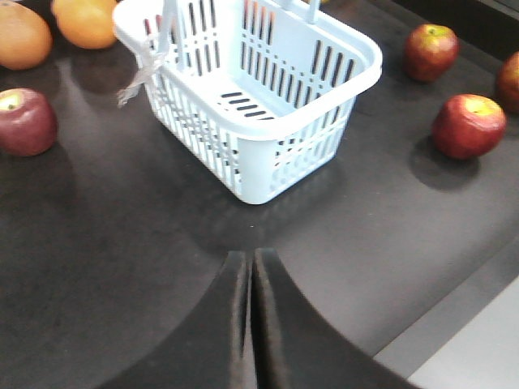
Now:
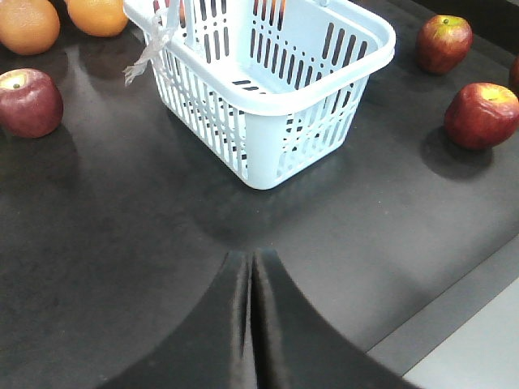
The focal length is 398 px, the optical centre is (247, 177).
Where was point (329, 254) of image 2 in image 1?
[322, 267]
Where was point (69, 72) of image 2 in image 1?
[62, 87]
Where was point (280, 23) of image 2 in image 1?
[269, 38]
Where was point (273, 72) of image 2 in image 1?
[264, 84]
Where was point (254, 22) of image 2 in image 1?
[244, 35]
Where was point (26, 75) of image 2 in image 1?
[20, 96]
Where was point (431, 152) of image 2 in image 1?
[419, 162]
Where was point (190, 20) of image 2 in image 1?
[180, 35]
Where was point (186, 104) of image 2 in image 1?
[178, 120]
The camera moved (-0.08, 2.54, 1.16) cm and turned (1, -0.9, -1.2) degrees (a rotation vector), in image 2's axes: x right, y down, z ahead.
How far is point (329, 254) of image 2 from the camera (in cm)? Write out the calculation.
In image 1: (322, 267)
Lens distortion: small
Without the rotation = (322, 267) rotated by (-1, 0.9, 1.2) degrees = (327, 276)
Parallax in y = 276 − 254 = 22 px
Pixels from centre = 276 − 177 = 99 px
Depth = (focal length × move down − pixels from centre × move ahead) / parallax = (398 × 2.54 − 99 × 1.16) / 22 = (1010.92 − 114.84) / 22 = 896.08 / 22 = 40.7 cm
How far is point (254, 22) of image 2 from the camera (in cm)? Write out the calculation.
In image 1: (244, 35)
Lens distortion: small
Without the rotation = (244, 35) rotated by (-1, 0.9, 1.2) degrees = (253, 43)
Parallax in y = 43 − 22 = 21 px
Pixels from centre = 43 − 177 = -134 px
Depth = (focal length × move down − pixels from centre × move ahead) / parallax = (398 × 2.54 − (-134) × 1.16) / 21 = (1010.92 − (-155.44)) / 21 = 1166.36 / 21 = 55.5 cm
